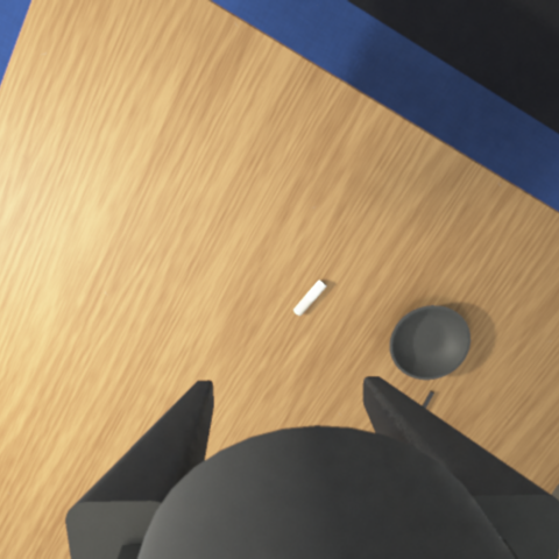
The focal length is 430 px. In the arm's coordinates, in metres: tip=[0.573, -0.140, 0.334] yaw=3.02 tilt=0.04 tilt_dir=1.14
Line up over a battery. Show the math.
Battery: at (310, 297)
Spot straight below the gripper: (272, 255)
Gap right in the image ≈ 0.040 m
Gap up in the image ≈ -0.046 m
Image right, in the arm's axes = (cos(yaw), sin(yaw)) = (cos(3.02), sin(3.02)) = (-0.993, 0.121)
Image up, in the arm's axes = (-sin(yaw), cos(yaw)) = (-0.121, -0.993)
Move = gap right × image right + gap up × image up = 0.040 × (-0.993, 0.121) + (-0.046) × (-0.121, -0.993) = (-0.034, 0.051) m
Goal = tip + move = (0.573, -0.140) + (-0.034, 0.051) = (0.539, -0.089) m
Distance to move = √((-0.034)² + 0.051²) = 0.061 m
Lined up already (within 0.02 m)? 0.061 ≥ 0.02, so no
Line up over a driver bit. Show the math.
Driver bit: at (427, 398)
Spot straight below the gripper: (272, 255)
Gap right in the image ≈ 0.176 m
Gap up in the image ≈ -0.172 m
Image right, in the arm's axes = (cos(yaw), sin(yaw)) = (cos(3.02), sin(3.02)) = (-0.993, 0.121)
Image up, in the arm's axes = (-sin(yaw), cos(yaw)) = (-0.121, -0.993)
Move = gap right × image right + gap up × image up = 0.176 × (-0.993, 0.121) + (-0.172) × (-0.121, -0.993) = (-0.154, 0.192) m
Goal = tip + move = (0.573, -0.140) + (-0.154, 0.192) = (0.419, 0.052) m
Distance to move = √((-0.154)² + 0.192²) = 0.246 m
Lined up already (within 0.02 m)? 0.246 ≥ 0.02, so no
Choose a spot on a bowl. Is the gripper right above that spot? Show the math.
Bowl: at (430, 342)
Spot straight below the gripper: (272, 255)
Gap right in the image ≈ 0.175 m
Gap up in the image ≈ -0.103 m
Image right, in the arm's axes = (cos(yaw), sin(yaw)) = (cos(3.02), sin(3.02)) = (-0.993, 0.121)
Image up, in the arm's axes = (-sin(yaw), cos(yaw)) = (-0.121, -0.993)
Move = gap right × image right + gap up × image up = 0.175 × (-0.993, 0.121) + (-0.103) × (-0.121, -0.993) = (-0.161, 0.123) m
Goal = tip + move = (0.573, -0.140) + (-0.161, 0.123) = (0.412, -0.017) m
Distance to move = √((-0.161)² + 0.123²) = 0.203 m
Lined up (within 0.02 m)? 0.203 ≥ 0.02, so no
